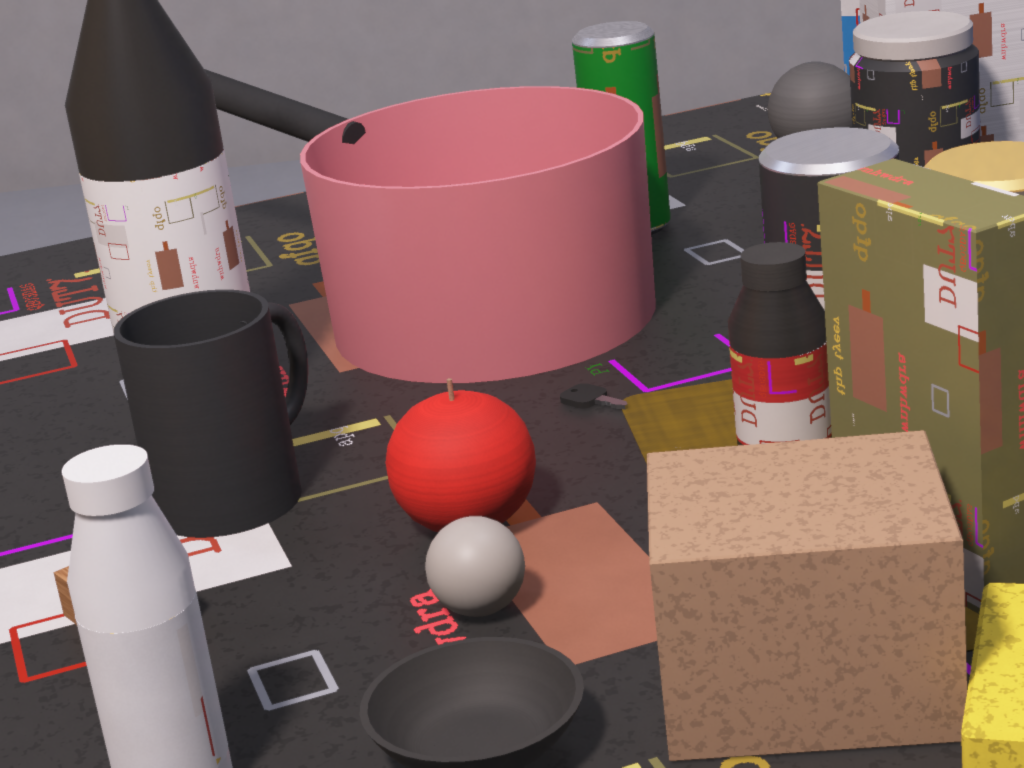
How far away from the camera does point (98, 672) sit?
686 mm

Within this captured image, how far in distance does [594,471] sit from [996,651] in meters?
0.280

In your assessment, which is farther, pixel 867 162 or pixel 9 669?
pixel 867 162

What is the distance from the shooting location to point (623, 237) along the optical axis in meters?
1.068

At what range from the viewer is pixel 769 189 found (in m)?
1.011

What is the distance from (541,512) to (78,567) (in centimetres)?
28.5

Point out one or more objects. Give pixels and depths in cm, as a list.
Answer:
- box (934, 339): 74.5 cm
- key (590, 397): 101.1 cm

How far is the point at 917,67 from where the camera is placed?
47.06 inches

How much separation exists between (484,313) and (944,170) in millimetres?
257

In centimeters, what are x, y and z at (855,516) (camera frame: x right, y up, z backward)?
(12.3, -4.8, -68.5)

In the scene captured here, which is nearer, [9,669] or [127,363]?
[9,669]

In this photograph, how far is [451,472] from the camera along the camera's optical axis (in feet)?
2.807

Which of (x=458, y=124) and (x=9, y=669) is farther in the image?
(x=458, y=124)

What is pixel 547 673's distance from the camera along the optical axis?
0.740 meters

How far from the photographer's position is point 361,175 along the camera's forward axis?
1176 millimetres

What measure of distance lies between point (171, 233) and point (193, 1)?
302.2 centimetres

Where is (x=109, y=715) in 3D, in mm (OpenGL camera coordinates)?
(-146, -121, -693)

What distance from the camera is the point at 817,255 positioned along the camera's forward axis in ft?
3.296
